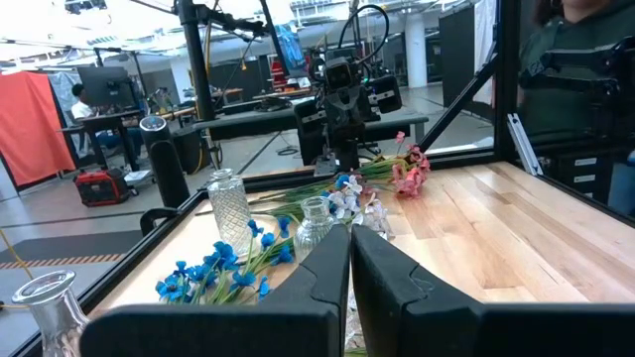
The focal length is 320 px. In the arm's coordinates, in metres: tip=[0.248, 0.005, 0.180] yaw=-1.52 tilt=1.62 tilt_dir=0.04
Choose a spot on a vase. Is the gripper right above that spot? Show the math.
Vase: at (45, 294)
Where the gripper would land: below the picture
Error right in the picture ≈ -0.204 m
Error up in the picture ≈ 0.082 m
Picture right, in the arm's axes = (cos(yaw), sin(yaw)) = (cos(-1.52), sin(-1.52)) = (0.051, -0.999)
Picture up, in the arm's axes = (-sin(yaw), cos(yaw)) = (0.999, 0.051)
Move = error right · picture right + error up · picture up = -0.204 · (0.051, -0.999) + 0.082 · (0.999, 0.051) = (0.072, 0.208) m
New position = tip + move = (0.248, 0.005) + (0.072, 0.208) = (0.320, 0.213) m
Distance to move = √(0.072² + 0.208²) = 0.220 m
Lined up (within 0.02 m)? 0.220 ≥ 0.02, so no
